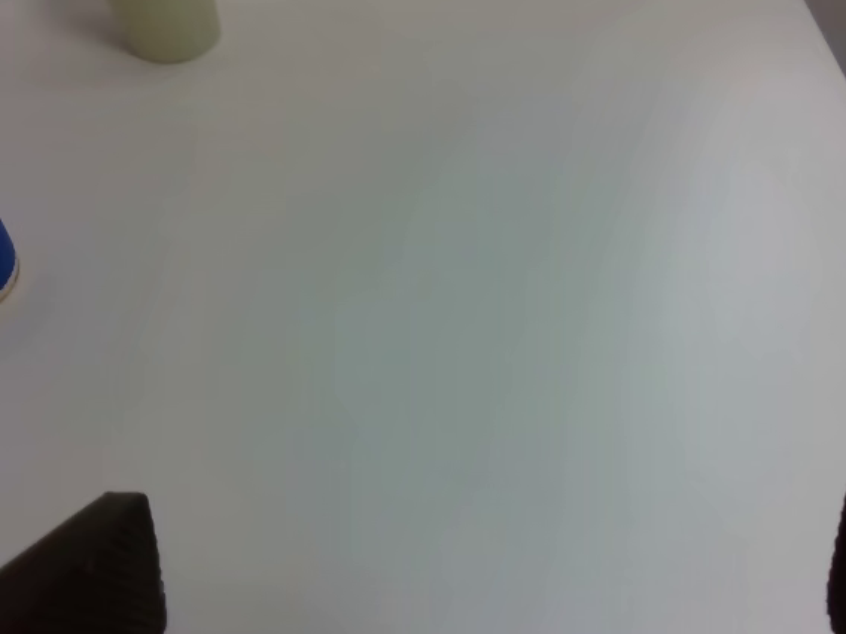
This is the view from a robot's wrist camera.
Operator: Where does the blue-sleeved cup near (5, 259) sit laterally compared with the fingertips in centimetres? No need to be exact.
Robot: Left: 20 cm
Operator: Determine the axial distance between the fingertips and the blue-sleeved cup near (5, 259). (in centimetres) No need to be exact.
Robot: 28 cm
